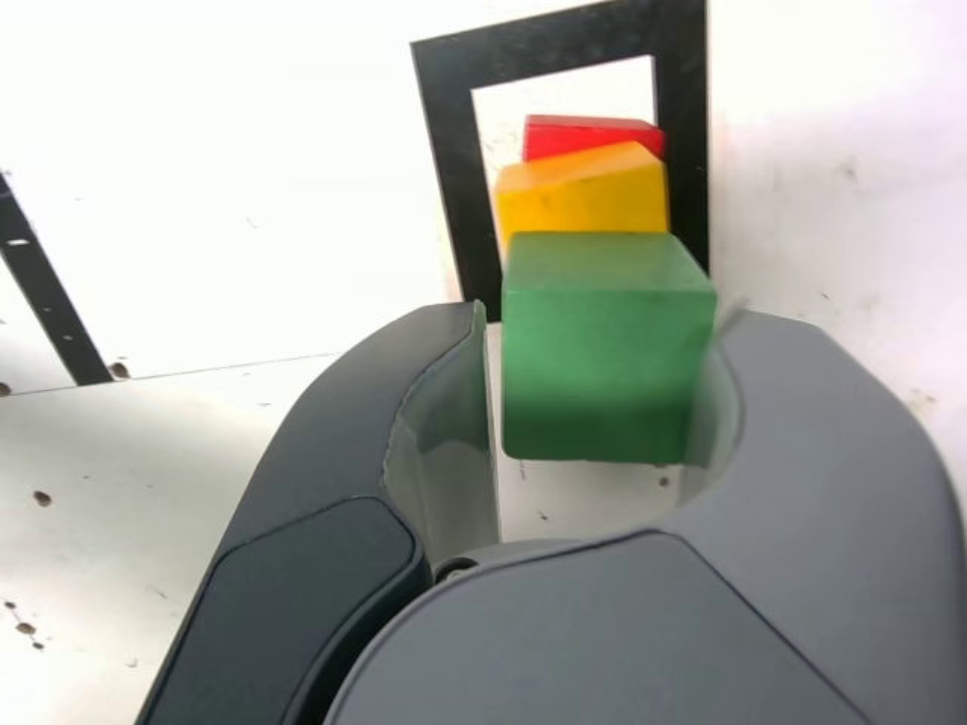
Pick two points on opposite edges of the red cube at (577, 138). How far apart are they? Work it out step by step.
Real size ≈ 4.2 cm
Edges: (523, 138), (664, 138)
Size in the image = 664 − 523 = 141 px
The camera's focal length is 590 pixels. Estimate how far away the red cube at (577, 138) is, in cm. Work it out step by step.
Depth = focal length × real size / size in the image = 590 × 4.2 / 141 = 17.6 cm
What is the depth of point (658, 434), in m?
0.110
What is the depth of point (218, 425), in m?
0.279
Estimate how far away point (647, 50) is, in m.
0.194
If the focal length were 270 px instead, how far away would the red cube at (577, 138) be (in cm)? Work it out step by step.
Depth = focal length × real size / size in the image = 270 × 4.2 / 141 = 8.0 cm
